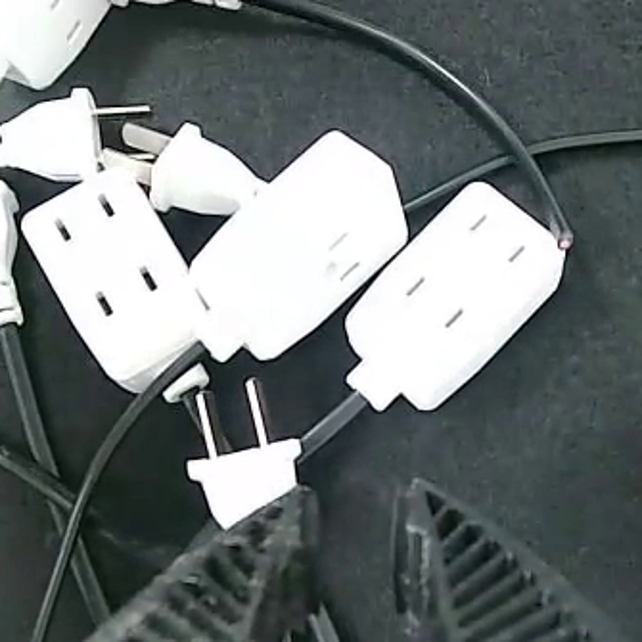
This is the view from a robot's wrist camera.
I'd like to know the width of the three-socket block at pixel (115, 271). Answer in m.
Approximately 0.030 m.

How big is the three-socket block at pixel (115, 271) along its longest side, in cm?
Approximately 5.1 cm.

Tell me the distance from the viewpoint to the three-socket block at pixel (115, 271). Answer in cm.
Approximately 20.7 cm.

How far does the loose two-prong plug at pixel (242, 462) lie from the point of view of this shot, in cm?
Approximately 19.2 cm.

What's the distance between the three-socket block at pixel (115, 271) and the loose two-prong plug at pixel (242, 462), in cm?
Approximately 5.7 cm.

